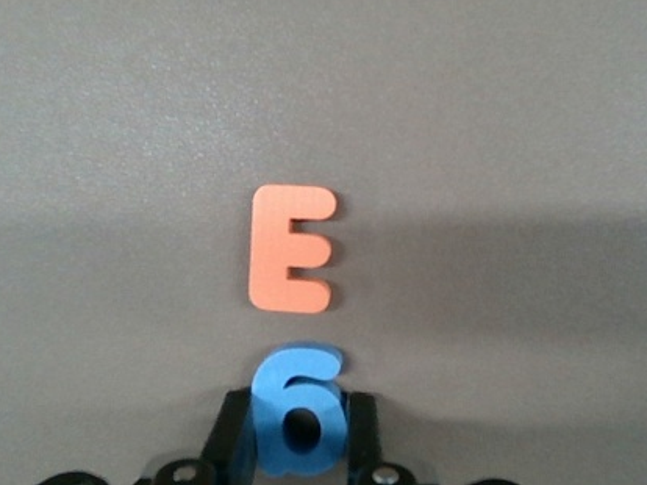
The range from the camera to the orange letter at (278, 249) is 152 millimeters.
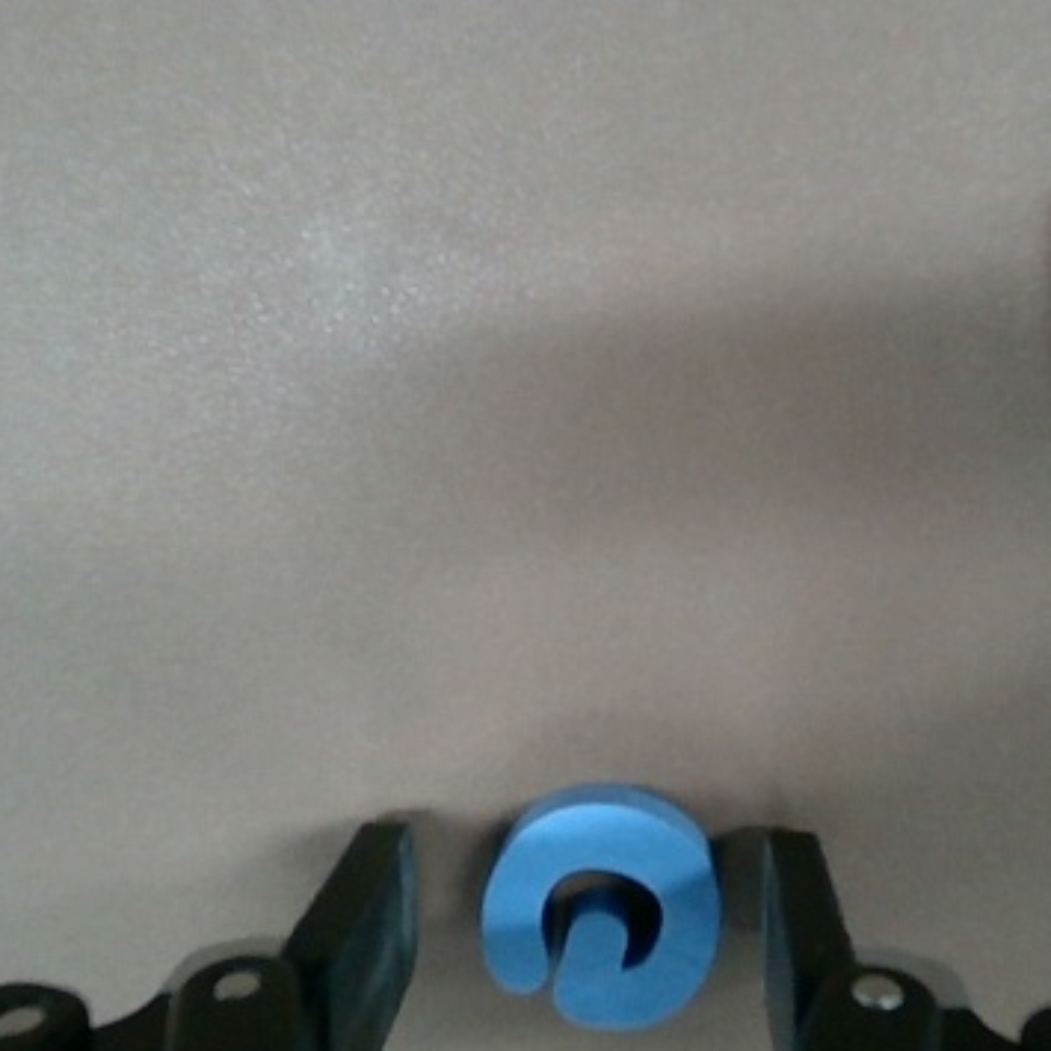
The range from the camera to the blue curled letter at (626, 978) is 152 millimeters.
